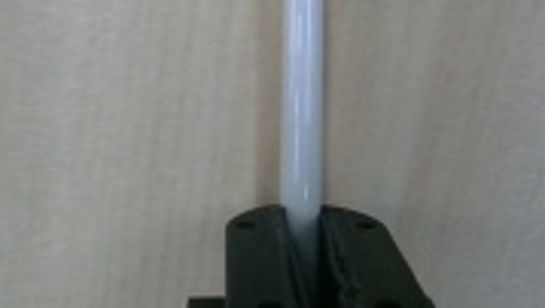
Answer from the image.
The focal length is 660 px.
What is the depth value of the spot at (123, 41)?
11.0 centimetres.
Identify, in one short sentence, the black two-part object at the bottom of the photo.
It is the pair of fingers of a gripper.
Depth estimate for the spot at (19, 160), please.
11.1 centimetres.
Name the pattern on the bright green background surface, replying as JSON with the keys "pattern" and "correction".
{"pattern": "faint grain-like streaks", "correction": "The background surface is light beige, not bright green."}
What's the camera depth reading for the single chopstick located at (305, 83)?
11.0 centimetres.
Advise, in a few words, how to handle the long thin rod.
Grip it gently without bending it.
